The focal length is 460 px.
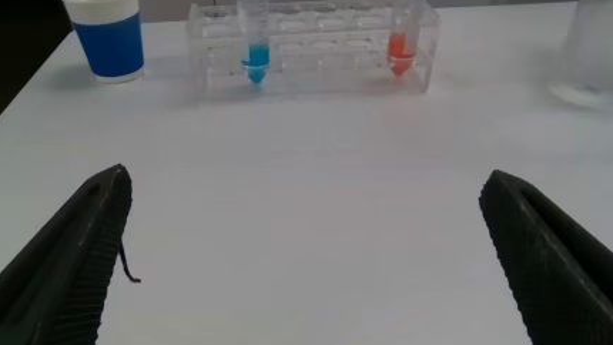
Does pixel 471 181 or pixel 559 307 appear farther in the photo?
pixel 471 181

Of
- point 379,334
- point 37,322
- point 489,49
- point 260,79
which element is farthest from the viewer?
point 489,49

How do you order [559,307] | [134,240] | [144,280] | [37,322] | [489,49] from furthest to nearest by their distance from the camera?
[489,49]
[134,240]
[144,280]
[559,307]
[37,322]

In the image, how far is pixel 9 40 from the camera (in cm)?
260.1

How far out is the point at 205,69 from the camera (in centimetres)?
46.0

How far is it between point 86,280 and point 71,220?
1.3cm

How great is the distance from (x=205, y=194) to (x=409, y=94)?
0.797 ft

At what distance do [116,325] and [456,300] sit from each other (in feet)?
0.66

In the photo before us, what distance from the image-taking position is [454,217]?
0.34 meters

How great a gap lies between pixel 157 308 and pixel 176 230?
0.07 meters

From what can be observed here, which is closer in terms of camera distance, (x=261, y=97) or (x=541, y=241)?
(x=541, y=241)

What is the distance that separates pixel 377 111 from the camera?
0.45 meters

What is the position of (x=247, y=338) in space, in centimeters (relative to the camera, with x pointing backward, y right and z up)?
(-25.0, -3.3, -9.2)

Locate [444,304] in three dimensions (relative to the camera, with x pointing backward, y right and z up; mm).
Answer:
(-274, 80, -77)

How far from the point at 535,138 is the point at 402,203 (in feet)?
0.51

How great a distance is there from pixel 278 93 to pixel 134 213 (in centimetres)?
20.8

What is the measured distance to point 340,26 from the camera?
0.45 metres

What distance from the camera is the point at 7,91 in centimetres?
211.3

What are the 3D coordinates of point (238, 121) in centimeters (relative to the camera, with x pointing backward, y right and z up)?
(-43.6, -6.5, 4.8)

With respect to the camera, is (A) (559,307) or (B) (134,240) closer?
(A) (559,307)

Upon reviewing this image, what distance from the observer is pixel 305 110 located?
45.4 cm

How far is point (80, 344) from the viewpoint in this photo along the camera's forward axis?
0.08m

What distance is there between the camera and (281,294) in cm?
27.5
